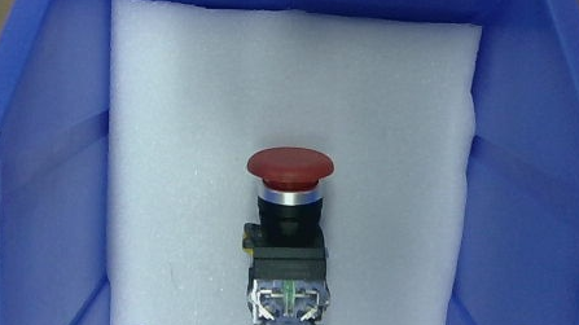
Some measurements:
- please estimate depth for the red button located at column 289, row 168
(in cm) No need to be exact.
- 25 cm
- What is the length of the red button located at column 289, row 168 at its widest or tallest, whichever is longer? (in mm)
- 36 mm
